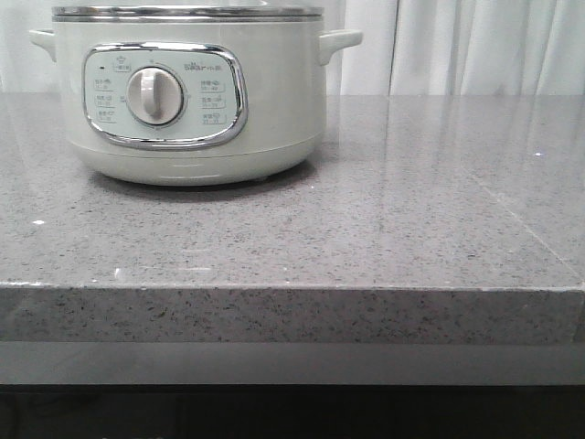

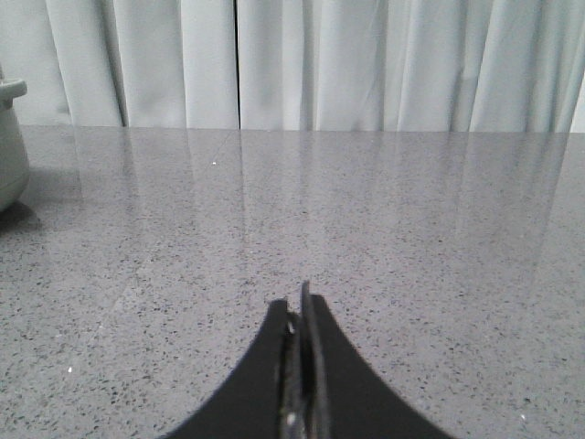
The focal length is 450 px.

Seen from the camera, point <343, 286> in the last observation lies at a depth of 314mm.
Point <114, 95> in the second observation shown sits 757mm from the camera.
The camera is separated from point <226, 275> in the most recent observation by 327mm.
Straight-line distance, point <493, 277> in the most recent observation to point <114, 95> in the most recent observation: 660mm.
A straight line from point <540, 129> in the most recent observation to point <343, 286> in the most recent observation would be 622mm long.
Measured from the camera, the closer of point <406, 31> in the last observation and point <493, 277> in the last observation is point <493, 277> in the last observation.
